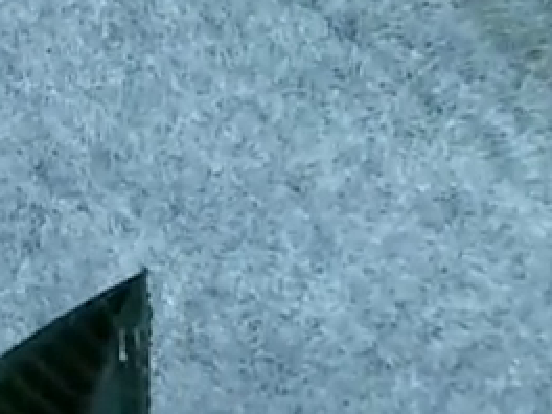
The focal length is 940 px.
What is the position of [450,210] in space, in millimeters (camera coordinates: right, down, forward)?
(27, 0, 149)

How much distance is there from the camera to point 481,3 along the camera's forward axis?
0.145 metres

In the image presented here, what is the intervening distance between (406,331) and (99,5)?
0.231ft

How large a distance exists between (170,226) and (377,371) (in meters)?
0.040

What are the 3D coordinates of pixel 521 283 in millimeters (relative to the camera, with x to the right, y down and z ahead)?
(38, 12, 150)

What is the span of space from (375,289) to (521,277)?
2.2 centimetres

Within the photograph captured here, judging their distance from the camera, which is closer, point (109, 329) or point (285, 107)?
point (109, 329)

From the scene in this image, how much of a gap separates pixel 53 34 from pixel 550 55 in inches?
3.01

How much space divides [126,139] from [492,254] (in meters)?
0.060

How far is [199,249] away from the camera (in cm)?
15.0

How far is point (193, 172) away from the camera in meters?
0.148

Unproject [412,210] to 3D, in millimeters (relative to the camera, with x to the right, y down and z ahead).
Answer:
(21, 0, 149)

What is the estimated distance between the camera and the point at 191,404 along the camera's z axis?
0.153 m

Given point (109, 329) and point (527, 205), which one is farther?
point (527, 205)

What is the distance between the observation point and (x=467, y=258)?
15.0cm

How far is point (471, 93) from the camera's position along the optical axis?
147mm

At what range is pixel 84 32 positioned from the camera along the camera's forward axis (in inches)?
5.74

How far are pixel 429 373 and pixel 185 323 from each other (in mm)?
39

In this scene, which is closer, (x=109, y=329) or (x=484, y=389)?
(x=109, y=329)

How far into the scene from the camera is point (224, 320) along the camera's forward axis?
5.94 inches

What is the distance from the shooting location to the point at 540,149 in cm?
14.8
